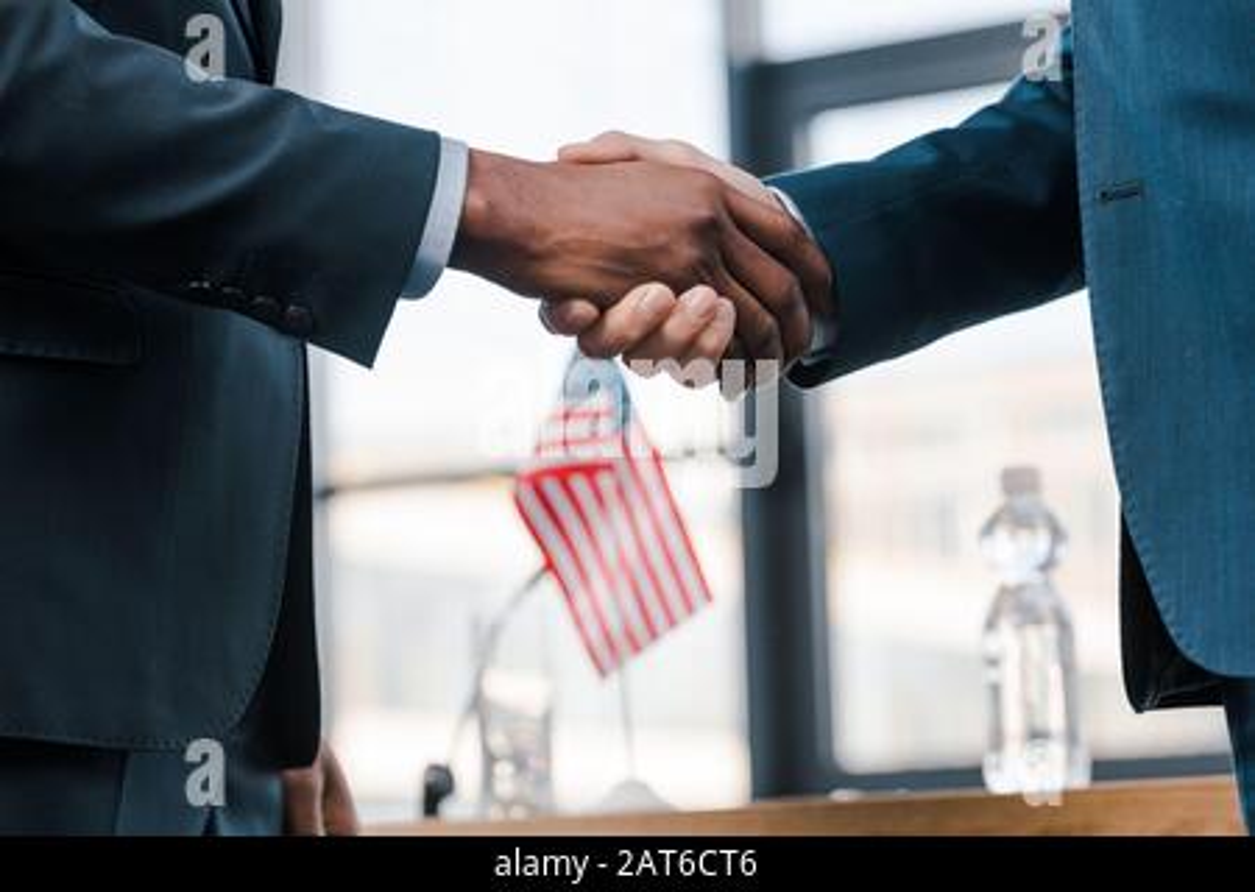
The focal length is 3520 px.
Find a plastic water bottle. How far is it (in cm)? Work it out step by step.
Position in the image: (1030, 653)
Endpoints: (1019, 469), (1038, 801)
Size in pixels = √((1038 − 1019)² + (801 − 469)²) = 333 px
Physical size ≈ 24.0 cm
Distance = focal length × physical size ÷ size in pixels = 3520 × 24.0 ÷ 333 = 253.7 cm
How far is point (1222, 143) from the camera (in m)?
1.670
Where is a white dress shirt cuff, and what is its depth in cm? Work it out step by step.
Position in the image: (821, 321)
Endpoints: (787, 193), (821, 352)
Size in pixels = √((821 − 787)² + (352 − 193)²) = 163 px
Physical size ≈ 9.1 cm
Distance = focal length × physical size ÷ size in pixels = 3520 × 9.1 ÷ 163 = 196.5 cm
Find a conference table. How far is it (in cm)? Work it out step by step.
Position in the image: (927, 812)
Endpoints: (375, 829), (1236, 804)
Size in pixels = √((1236 − 375)² + (829 − 804)²) = 861 px
Physical size ≈ 48.9 cm
Distance = focal length × physical size ÷ size in pixels = 3520 × 48.9 ÷ 861 = 199.9 cm
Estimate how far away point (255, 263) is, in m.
1.696
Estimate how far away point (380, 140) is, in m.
1.732
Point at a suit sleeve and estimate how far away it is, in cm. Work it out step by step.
Position in the image: (946, 229)
Endpoints: (793, 372), (1072, 135)
Size in pixels = √((1072 − 793)² + (372 − 135)²) = 366 px
Physical size ≈ 20.5 cm
Distance = focal length × physical size ÷ size in pixels = 3520 × 20.5 ÷ 366 = 197.2 cm
